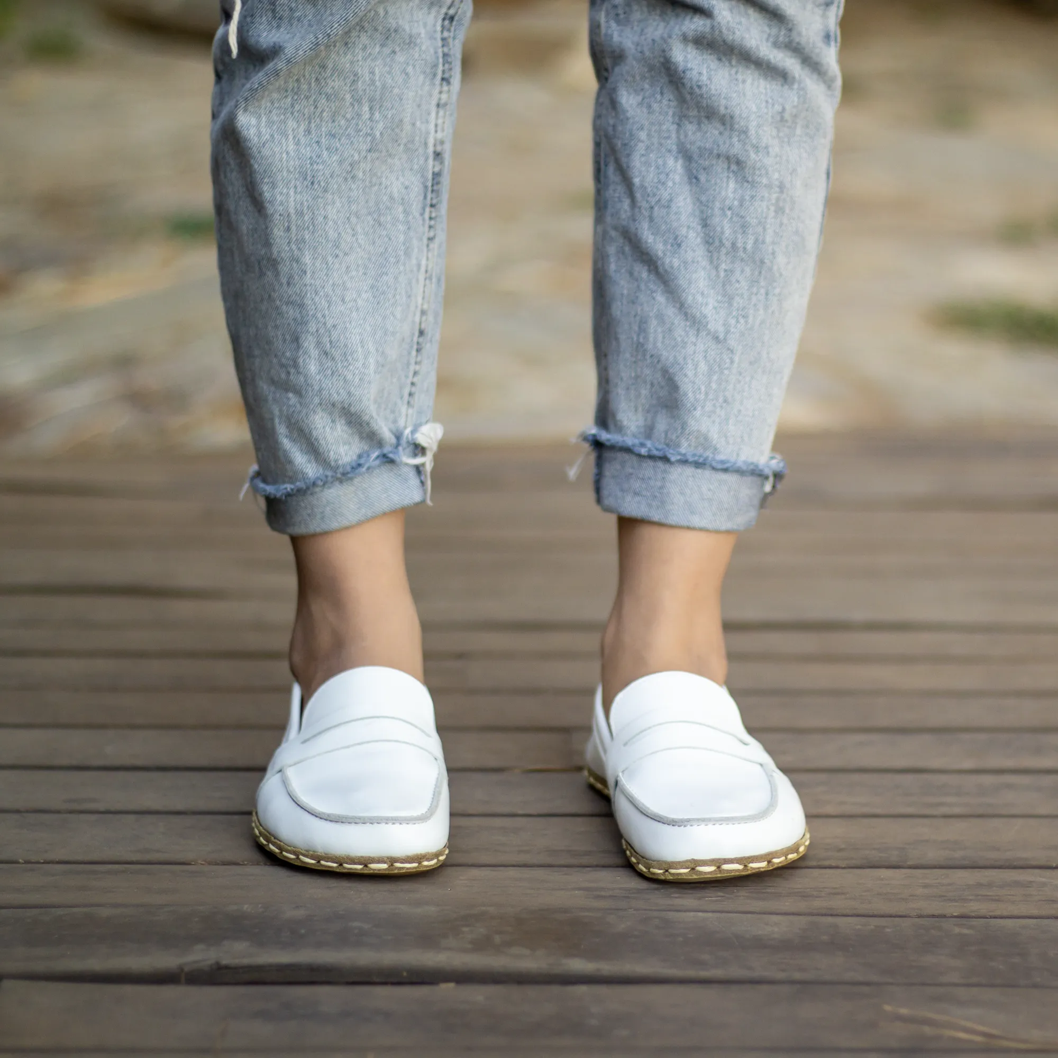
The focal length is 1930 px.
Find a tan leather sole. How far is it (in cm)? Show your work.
Pixel: (702, 865)
Opposite edges: (622, 838), (800, 857)
Apparent span = sqrt((800 - 622)^2 + (857 - 838)^2) = 179 px
Actual span ≈ 9.1 cm
Distance from the camera = focal length * actual span / apparent span = 1930 * 9.1 / 179 = 98.1 cm
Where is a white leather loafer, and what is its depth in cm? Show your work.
Pixel: (691, 782)
Opposite edges: (600, 689), (771, 868)
Apparent span = sqrt((771 - 600)^2 + (868 - 689)^2) = 248 px
Actual span ≈ 13.0 cm
Distance from the camera = focal length * actual span / apparent span = 1930 * 13.0 / 248 = 101.2 cm
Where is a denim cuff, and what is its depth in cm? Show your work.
Pixel: (678, 485)
Opposite edges: (595, 473), (763, 498)
Apparent span = sqrt((763 - 595)^2 + (498 - 473)^2) = 170 px
Actual span ≈ 9.1 cm
Distance from the camera = focal length * actual span / apparent span = 1930 * 9.1 / 170 = 103.3 cm
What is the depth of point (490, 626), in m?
1.37
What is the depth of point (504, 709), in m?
1.22
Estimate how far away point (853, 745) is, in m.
1.17
